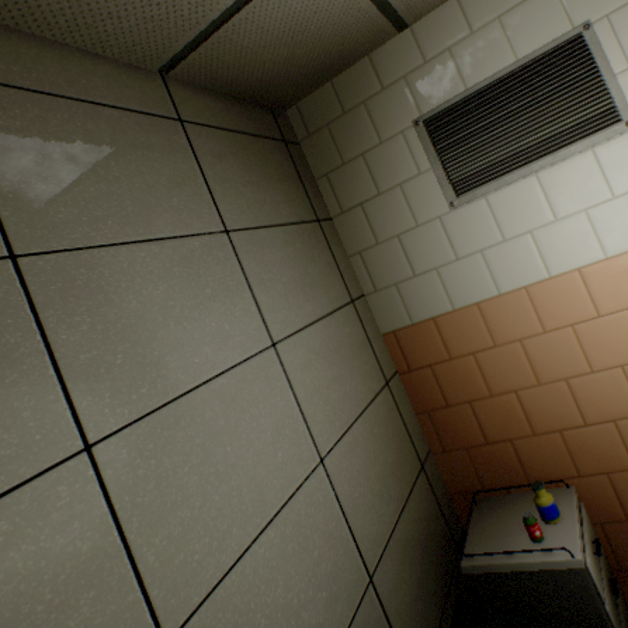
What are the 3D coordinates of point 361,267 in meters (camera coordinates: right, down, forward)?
(0.28, -0.28, 2.62)

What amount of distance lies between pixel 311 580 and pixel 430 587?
907 millimetres

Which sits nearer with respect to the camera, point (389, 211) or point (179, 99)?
point (179, 99)

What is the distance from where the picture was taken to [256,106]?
231 cm

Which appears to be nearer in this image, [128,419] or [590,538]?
[128,419]

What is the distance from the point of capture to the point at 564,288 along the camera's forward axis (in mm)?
2165

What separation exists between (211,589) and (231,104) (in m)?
1.94

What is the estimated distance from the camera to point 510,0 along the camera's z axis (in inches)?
76.7

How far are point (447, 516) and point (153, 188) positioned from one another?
2.27 meters

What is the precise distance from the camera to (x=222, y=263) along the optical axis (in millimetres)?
1696

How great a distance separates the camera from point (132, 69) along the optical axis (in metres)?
1.61

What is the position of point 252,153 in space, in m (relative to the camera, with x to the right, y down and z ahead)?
(-0.30, -0.79, 2.12)

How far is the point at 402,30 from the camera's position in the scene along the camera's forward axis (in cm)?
218

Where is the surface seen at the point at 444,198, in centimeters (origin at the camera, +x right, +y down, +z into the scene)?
(69, -62, 231)

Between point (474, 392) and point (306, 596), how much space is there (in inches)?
55.0

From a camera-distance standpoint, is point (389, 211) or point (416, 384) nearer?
point (389, 211)

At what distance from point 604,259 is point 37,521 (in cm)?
230

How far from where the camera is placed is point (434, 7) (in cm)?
205

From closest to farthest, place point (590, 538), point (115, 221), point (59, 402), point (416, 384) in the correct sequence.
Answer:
point (59, 402)
point (115, 221)
point (590, 538)
point (416, 384)

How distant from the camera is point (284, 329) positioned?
74.4 inches

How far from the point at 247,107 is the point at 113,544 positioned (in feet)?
6.43

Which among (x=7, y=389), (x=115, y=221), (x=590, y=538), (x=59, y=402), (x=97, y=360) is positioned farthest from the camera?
(x=590, y=538)

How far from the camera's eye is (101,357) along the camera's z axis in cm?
119
